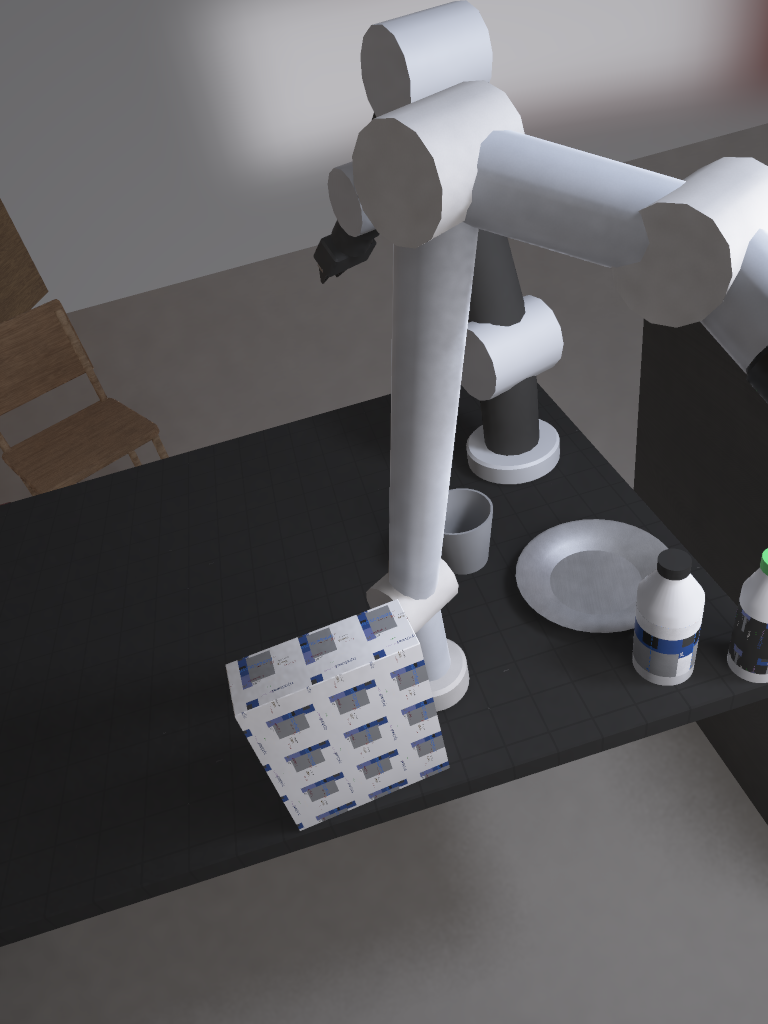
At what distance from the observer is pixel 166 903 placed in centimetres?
155.1

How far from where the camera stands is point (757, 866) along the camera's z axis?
4.548ft

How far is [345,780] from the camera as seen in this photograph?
25.53 inches

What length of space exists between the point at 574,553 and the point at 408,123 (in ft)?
2.150

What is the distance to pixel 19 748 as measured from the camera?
2.682 ft

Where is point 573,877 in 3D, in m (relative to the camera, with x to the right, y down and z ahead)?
(0.400, 0.771, 1.435)

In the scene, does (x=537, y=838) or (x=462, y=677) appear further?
(x=537, y=838)

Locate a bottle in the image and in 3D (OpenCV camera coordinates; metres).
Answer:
(668, 620), at (0.274, 0.105, 0.656)

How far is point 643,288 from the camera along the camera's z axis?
1.166ft

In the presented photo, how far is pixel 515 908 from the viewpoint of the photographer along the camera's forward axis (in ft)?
4.627

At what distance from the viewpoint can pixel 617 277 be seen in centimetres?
36.2

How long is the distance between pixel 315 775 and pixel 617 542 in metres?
0.486

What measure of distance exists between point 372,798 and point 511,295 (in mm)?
632

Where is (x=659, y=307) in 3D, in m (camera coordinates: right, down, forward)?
(0.144, -0.107, 0.355)

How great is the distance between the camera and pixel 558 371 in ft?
9.802

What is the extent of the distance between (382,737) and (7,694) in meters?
0.556

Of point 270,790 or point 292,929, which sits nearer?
point 270,790

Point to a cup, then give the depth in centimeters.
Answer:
(463,518), 92.3 centimeters

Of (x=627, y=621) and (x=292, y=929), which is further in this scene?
(x=292, y=929)
